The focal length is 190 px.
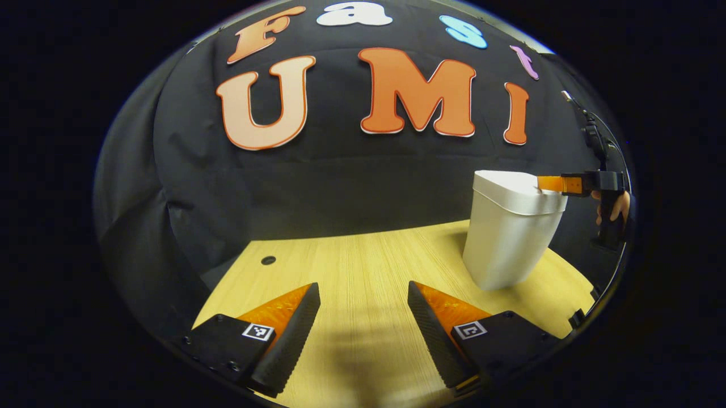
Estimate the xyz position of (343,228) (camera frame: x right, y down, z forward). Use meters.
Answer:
(-0.065, 0.077, 0.596)

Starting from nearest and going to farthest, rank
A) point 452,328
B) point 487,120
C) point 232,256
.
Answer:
point 452,328 < point 487,120 < point 232,256

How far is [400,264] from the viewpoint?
1.600ft

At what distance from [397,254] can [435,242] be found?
15.0cm

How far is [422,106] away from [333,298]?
600mm

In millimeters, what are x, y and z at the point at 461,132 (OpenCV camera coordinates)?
(299, -257, 446)

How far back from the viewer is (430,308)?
0.097m

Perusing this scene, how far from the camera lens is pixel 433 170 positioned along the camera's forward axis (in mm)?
510

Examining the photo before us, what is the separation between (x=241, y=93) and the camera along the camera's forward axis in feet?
0.976

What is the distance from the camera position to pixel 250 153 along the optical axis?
0.406m

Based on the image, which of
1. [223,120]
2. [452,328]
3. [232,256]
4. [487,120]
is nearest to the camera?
[452,328]

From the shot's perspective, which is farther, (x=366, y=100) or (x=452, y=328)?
(x=366, y=100)

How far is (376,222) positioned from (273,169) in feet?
1.228

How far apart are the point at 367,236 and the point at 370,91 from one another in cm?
51.3

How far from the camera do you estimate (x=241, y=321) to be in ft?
0.219

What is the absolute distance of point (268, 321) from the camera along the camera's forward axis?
0.254 ft

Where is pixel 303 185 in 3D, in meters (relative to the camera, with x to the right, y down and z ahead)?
(-0.168, -0.073, 0.487)

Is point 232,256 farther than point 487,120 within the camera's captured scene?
Yes

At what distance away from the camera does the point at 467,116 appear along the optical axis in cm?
41.4

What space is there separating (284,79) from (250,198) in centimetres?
39.9

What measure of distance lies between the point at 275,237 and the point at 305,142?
384 millimetres

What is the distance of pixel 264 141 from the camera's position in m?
0.390
